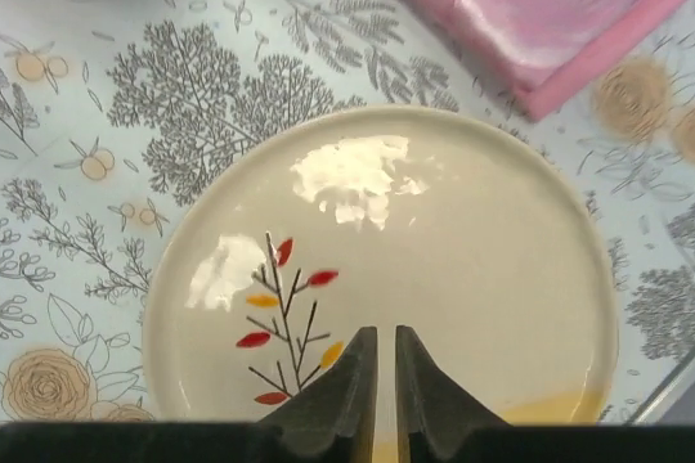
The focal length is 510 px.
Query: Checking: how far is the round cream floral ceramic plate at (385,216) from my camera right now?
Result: ~22.5cm
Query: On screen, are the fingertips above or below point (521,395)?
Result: above
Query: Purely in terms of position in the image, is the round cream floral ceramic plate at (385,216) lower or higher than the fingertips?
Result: higher
